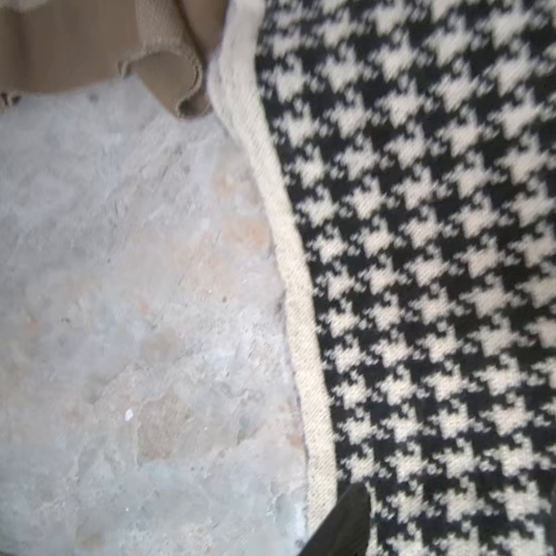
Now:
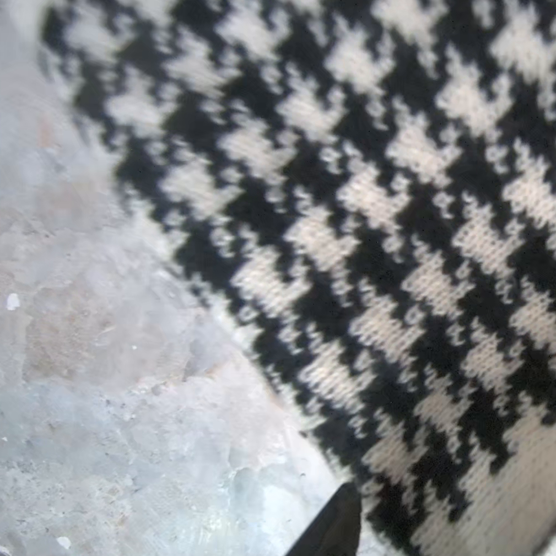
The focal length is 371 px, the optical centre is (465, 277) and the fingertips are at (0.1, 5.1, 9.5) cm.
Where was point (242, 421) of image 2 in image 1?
[276, 462]
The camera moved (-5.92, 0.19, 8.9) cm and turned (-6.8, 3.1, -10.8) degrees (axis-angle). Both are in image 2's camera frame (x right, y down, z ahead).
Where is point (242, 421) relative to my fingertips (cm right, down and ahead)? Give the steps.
Match in image 1: (276, 462)
Lens distortion: small, but non-square pixels can throw off triangulation
Estimated depth ~ 14.9 cm
Right of the camera ~ -8.9 cm
Down from the camera ~ 5.4 cm
Offset = (right, down, depth) - fingertips = (-8.9, 5.4, 14.9) - (0.1, 5.1, 9.5) = (-9.0, 0.3, 5.4) cm
Between the fingers? no
